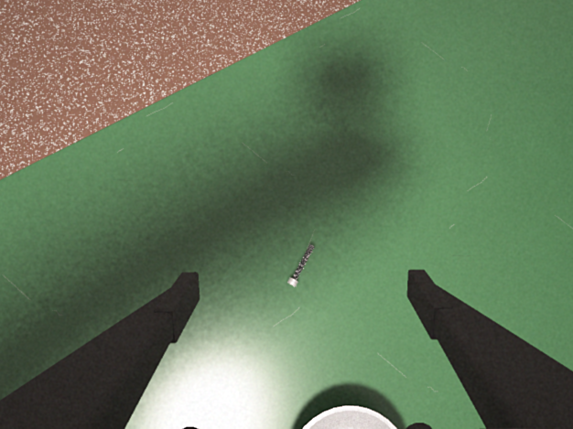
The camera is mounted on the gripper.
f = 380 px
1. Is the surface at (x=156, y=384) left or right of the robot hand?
left
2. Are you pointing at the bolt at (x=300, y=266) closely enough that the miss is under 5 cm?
No.
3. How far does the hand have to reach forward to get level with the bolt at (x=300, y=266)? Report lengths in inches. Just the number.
8.4
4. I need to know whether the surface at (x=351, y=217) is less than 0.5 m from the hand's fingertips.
Yes.
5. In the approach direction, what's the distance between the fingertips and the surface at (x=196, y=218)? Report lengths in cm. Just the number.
23.1
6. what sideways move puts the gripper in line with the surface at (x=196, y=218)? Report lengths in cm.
10.2 to the left
